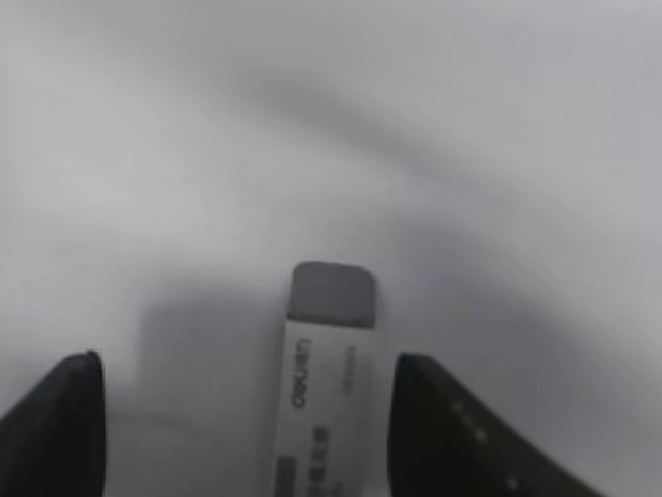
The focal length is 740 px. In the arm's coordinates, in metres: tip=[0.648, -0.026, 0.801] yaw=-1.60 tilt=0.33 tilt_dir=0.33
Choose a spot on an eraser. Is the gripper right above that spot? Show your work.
Eraser: pixel (327, 432)
Where the gripper would land: (253, 373)
Error right in the picture ≈ 0.014 m
Error up in the picture ≈ -0.008 m
Picture right, in the arm's axes = (cos(yaw), sin(yaw)) = (cos(-1.60), sin(-1.60)) = (-0.029, -1.000)
Picture up, in the arm's axes = (-sin(yaw), cos(yaw)) = (1.000, -0.029)
Move = error right × picture right + error up × picture up = 0.014 × (-0.029, -1.000) + (-0.008) × (1.000, -0.029) = (-0.008, -0.014) m
Target = tip + move = (0.648, -0.026) + (-0.008, -0.014) = (0.640, -0.040) m
Length of the move = √((-0.008)² + (-0.014)²) = 0.016 m
Lined up (within 0.02 m)? 0.016 < 0.02, so yes
